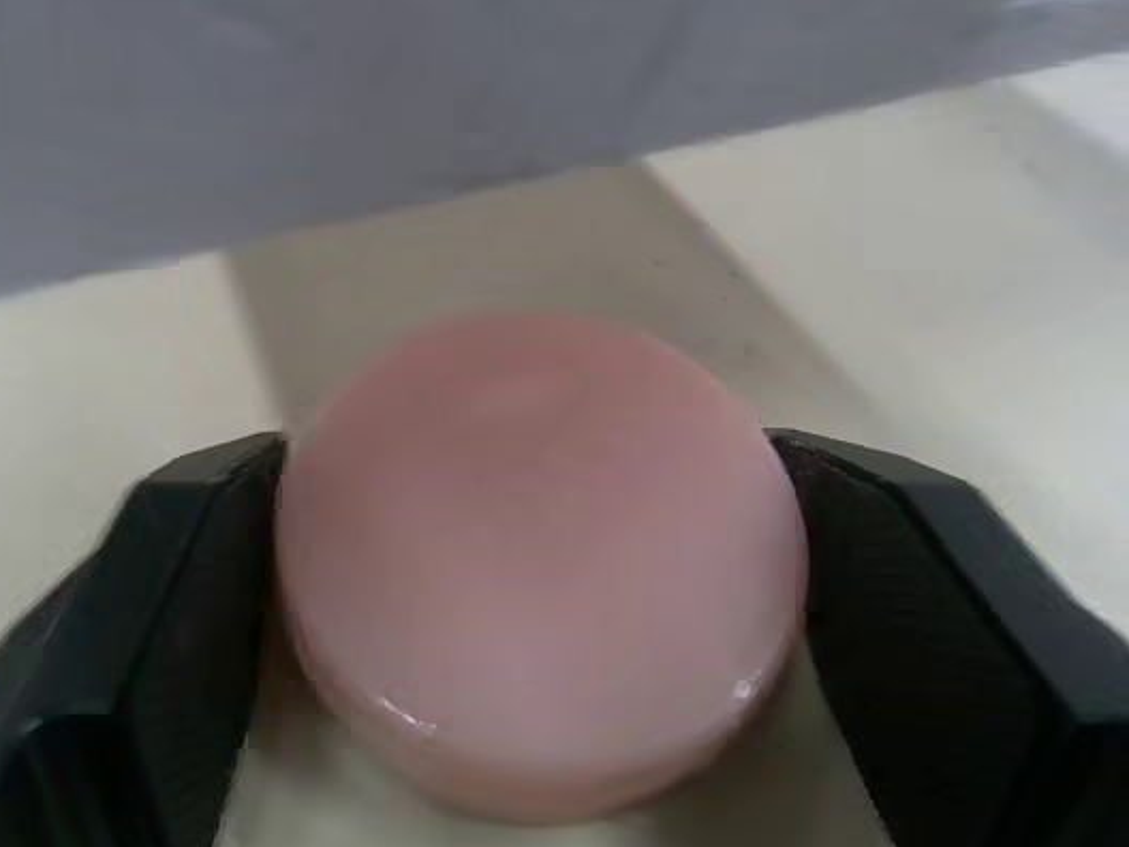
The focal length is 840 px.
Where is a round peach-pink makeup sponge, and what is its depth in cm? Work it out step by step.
Position in the image: (542, 531)
Opposite edges: (342, 389), (735, 729)
Size in pixels = sqrt((735 - 342)^2 + (729 - 389)^2) = 520 px
True size: about 5.4 cm
Distance = focal length * true size / size in pixels = 840 * 5.4 / 520 = 8.7 cm
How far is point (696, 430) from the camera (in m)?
0.09
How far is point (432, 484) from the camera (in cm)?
8.7
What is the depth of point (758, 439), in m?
0.09
